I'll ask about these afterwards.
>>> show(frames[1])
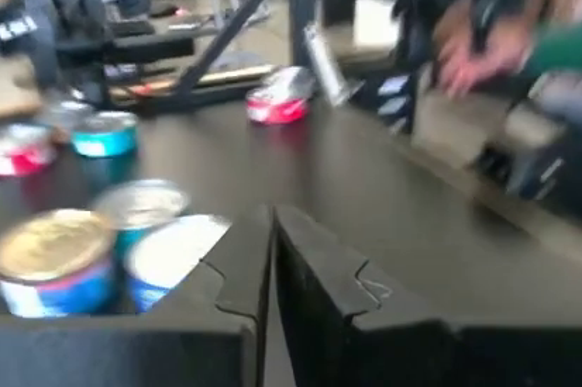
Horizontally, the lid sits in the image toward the left.
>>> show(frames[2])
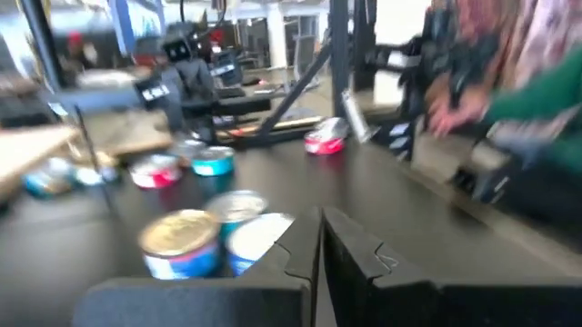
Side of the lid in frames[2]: left.
